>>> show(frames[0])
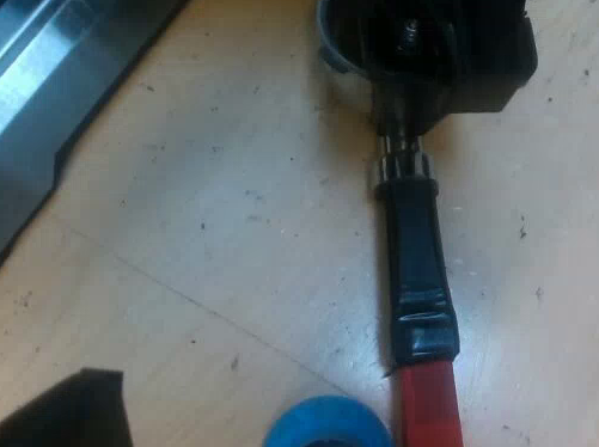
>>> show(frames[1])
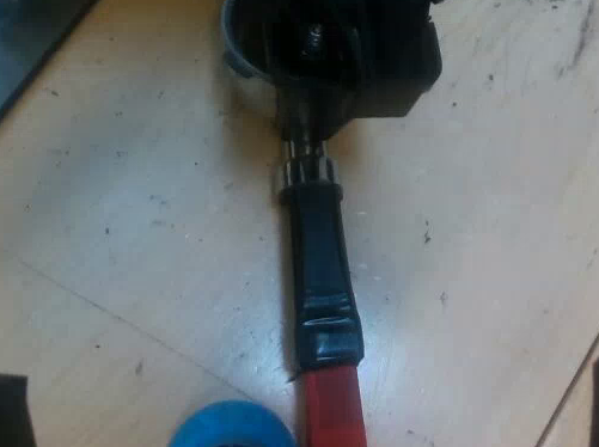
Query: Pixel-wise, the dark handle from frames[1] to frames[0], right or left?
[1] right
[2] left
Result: 1
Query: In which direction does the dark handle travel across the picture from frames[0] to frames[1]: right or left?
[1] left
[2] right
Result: 1
